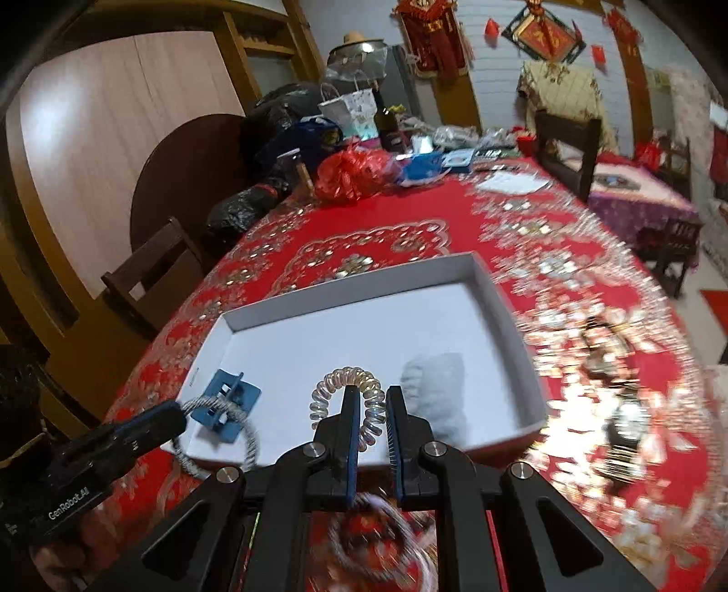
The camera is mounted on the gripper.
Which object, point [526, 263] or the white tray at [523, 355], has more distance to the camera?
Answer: point [526, 263]
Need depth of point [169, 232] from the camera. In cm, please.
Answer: approximately 80.7cm
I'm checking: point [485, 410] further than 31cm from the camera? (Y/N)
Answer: N
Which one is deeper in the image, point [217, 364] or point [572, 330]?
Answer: point [217, 364]
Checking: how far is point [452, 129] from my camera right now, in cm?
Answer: approximately 77.9cm
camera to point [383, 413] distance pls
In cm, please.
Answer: approximately 11.9cm
